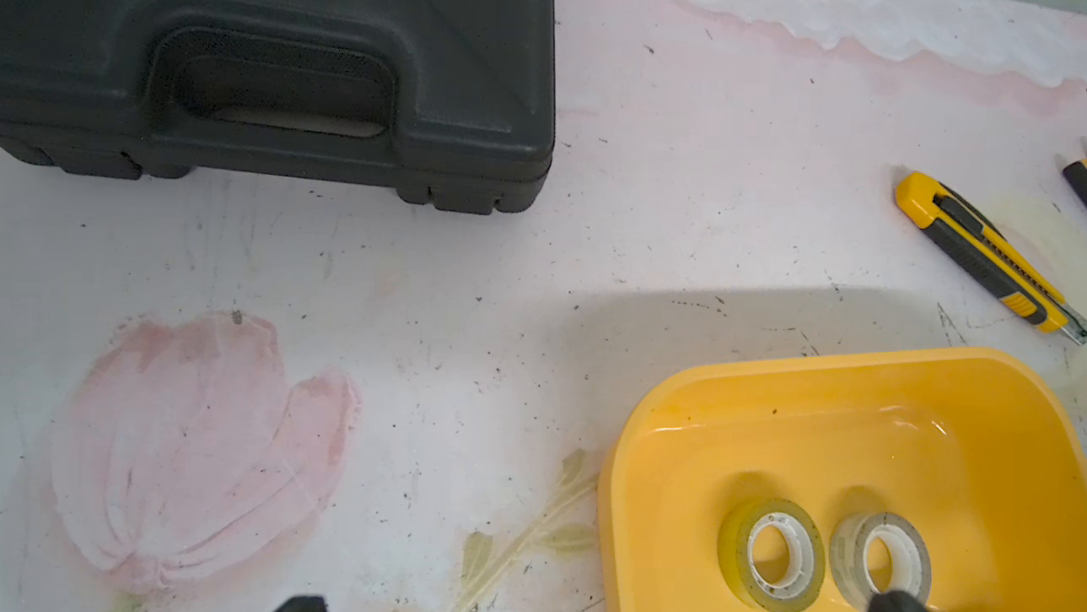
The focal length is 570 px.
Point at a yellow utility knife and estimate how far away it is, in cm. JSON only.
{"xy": [989, 259], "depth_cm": 36.6}
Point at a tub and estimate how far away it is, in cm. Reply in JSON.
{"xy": [613, 514], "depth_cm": 21.2}
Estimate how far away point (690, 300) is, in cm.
32.0
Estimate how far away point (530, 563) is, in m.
0.258
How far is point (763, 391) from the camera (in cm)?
27.5
